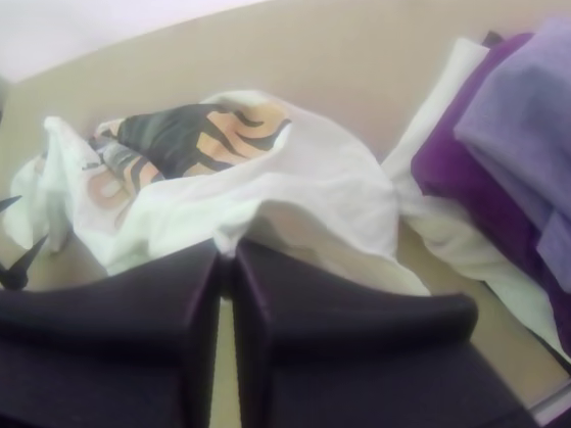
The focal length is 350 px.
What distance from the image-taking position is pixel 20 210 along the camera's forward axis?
428 millimetres

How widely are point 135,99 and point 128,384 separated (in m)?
0.48

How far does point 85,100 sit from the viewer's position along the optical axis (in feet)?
1.61

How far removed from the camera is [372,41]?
32.6 cm

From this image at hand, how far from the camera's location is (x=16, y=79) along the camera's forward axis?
85.2cm

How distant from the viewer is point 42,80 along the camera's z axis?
571 mm

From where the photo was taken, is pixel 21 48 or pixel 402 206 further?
pixel 21 48

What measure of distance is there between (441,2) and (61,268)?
0.61 metres

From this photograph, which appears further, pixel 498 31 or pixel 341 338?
pixel 498 31

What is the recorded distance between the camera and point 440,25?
0.980 ft

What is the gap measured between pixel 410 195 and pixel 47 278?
1.712 ft

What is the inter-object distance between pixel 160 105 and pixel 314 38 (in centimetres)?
21.5

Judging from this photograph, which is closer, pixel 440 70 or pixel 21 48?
pixel 440 70

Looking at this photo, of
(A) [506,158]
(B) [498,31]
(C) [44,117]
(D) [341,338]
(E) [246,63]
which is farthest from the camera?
(C) [44,117]

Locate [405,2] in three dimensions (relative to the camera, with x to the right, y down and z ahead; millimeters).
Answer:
(140, -219, 315)

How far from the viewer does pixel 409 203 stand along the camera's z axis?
0.26 metres

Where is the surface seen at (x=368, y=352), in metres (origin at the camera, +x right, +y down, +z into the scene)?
(0.011, 0.019, 0.044)

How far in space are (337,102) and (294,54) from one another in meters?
0.08

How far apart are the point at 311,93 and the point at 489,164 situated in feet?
0.69

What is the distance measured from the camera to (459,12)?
292 mm

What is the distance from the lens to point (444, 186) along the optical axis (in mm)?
214

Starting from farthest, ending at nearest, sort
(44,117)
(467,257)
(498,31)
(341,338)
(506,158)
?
(44,117), (498,31), (467,257), (506,158), (341,338)

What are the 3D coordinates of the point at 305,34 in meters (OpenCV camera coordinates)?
(0.028, -0.199, 0.357)
